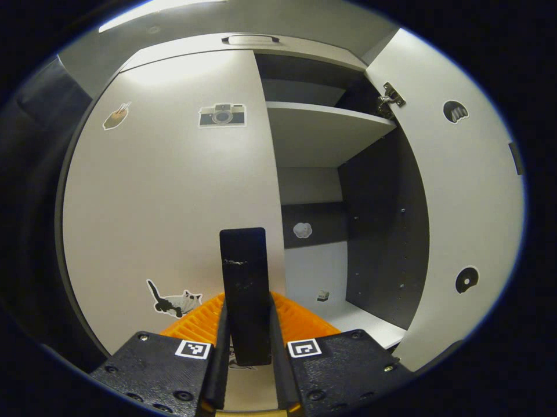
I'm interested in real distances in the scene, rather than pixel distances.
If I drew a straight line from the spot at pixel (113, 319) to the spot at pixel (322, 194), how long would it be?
49.6 centimeters

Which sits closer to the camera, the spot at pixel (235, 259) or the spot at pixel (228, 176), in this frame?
the spot at pixel (235, 259)

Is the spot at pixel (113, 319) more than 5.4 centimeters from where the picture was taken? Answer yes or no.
yes

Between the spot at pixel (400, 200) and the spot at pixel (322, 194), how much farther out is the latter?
20.1 centimeters

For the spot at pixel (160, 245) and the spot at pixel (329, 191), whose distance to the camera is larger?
the spot at pixel (329, 191)

